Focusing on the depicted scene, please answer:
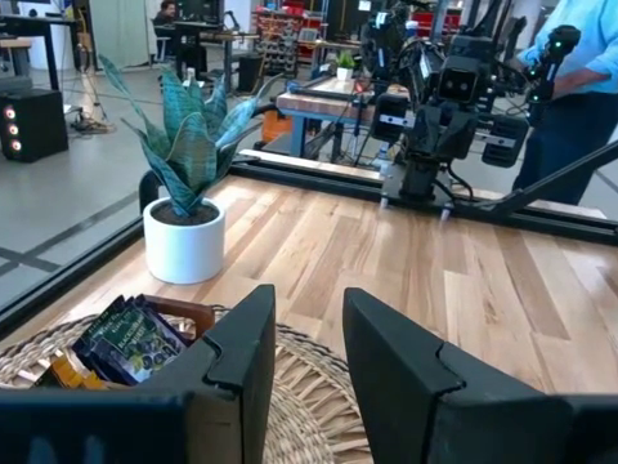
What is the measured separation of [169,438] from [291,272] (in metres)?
0.481

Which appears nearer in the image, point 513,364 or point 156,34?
point 513,364

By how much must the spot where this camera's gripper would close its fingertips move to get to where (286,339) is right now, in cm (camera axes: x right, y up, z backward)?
(-2.5, -8.4, -29.1)

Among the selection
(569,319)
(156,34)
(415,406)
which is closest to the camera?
(415,406)

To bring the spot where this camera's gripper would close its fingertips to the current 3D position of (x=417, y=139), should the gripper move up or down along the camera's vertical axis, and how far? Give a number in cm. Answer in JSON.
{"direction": "up", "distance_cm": 13.8}

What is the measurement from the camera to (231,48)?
14.104 feet

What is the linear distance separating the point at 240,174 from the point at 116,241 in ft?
1.122

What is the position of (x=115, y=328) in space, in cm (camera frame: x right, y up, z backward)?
(-13.9, -6.9, -28.7)

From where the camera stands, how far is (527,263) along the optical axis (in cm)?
59.6

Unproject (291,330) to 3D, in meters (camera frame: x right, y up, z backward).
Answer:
(-0.018, -0.098, -0.413)

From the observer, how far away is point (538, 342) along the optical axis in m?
0.445

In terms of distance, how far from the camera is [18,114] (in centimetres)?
286.3

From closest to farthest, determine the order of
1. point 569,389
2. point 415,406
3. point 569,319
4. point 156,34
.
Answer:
point 415,406 < point 569,389 < point 569,319 < point 156,34

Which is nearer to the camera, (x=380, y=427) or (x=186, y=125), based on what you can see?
(x=380, y=427)

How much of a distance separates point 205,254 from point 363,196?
0.366 m

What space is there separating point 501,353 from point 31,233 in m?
2.411

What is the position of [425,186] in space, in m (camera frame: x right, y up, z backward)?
(0.197, 0.078, -0.729)

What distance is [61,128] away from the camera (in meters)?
3.212

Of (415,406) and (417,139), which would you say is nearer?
(415,406)

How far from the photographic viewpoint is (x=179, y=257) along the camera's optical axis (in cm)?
46.4

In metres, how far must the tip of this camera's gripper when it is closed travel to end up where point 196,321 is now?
0.237

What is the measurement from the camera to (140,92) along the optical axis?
4545 millimetres

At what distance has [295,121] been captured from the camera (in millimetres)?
1758

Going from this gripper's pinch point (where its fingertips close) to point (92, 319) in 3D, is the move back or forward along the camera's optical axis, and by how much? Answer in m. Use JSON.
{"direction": "forward", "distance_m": 0.283}

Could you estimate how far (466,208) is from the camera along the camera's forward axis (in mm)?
714

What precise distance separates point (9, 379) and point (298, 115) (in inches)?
61.06

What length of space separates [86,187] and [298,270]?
269.4 cm
